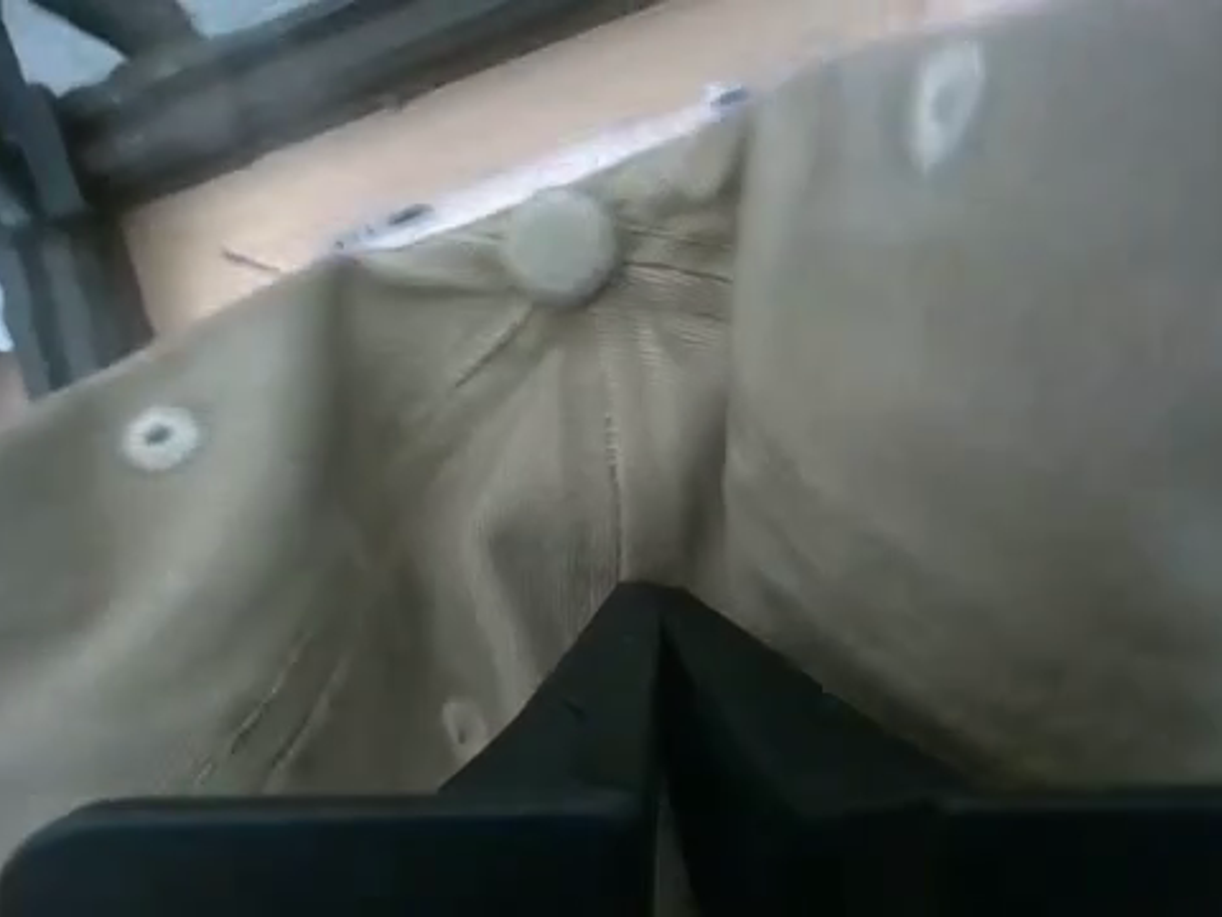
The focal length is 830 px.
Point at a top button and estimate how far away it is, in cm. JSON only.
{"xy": [563, 243], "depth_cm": 12.5}
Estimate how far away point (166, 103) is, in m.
0.164
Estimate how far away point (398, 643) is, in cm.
13.0
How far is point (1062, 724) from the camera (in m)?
0.101
